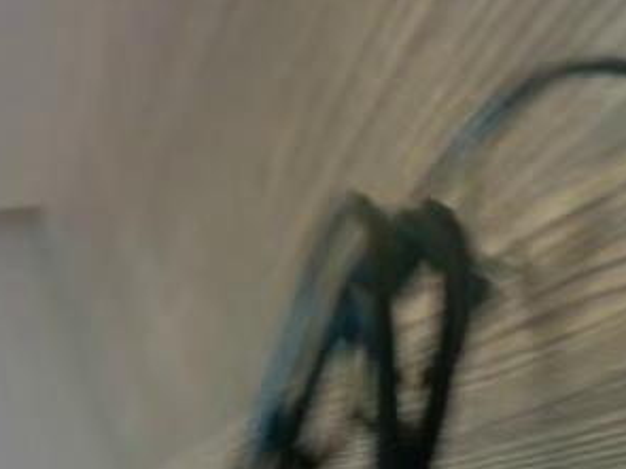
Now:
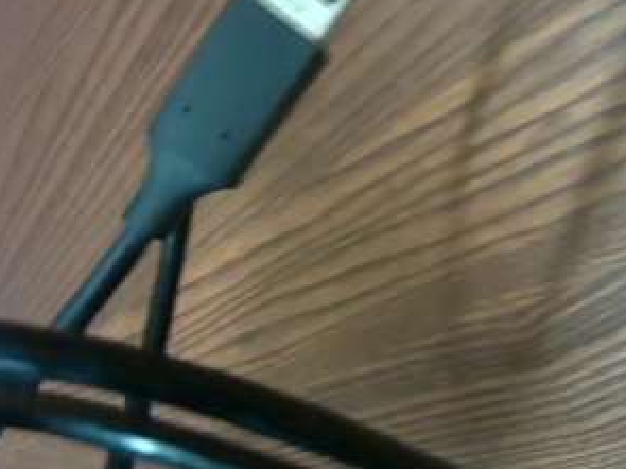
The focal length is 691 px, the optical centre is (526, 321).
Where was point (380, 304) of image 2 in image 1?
out of view
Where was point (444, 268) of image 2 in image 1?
out of view
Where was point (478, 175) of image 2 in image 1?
out of view
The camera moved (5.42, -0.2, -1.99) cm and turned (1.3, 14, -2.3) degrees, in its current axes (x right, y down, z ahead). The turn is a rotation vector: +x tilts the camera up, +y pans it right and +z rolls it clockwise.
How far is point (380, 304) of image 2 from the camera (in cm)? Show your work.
Same point in image 1: out of view, so can't triangulate
Estimated depth ≈ 25.0 cm
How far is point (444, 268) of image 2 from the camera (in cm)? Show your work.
Same point in image 1: out of view, so can't triangulate
Estimated depth ≈ 23.1 cm
